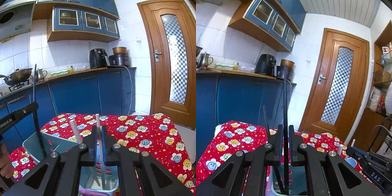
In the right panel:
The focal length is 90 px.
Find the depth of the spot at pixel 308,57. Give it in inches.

The camera is 57.1 inches from the spot at pixel 308,57.

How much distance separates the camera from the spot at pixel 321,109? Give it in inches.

57.0 inches.

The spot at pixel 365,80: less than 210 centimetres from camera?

yes

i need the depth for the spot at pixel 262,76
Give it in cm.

Around 73.2 centimetres.

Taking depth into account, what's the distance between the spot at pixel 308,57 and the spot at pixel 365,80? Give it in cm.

roughly 101.9 centimetres

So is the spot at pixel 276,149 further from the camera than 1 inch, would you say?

yes

